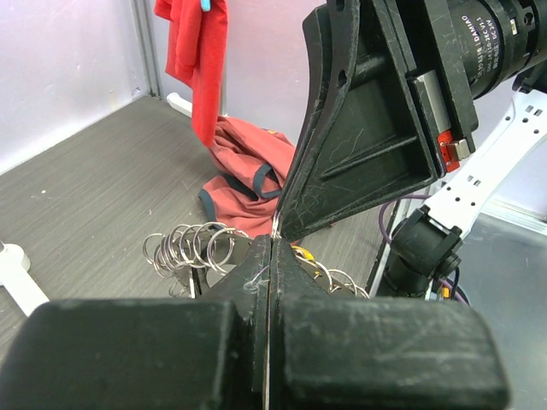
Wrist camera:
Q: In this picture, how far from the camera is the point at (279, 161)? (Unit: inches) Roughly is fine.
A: 24 in.
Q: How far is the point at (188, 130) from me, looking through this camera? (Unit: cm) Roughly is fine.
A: 80 cm.
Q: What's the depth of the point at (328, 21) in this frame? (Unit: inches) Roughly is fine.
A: 7 in.
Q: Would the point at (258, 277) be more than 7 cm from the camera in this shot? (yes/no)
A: Yes.
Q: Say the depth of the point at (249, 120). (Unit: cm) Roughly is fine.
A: 85 cm.
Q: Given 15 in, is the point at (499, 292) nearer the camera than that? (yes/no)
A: No.
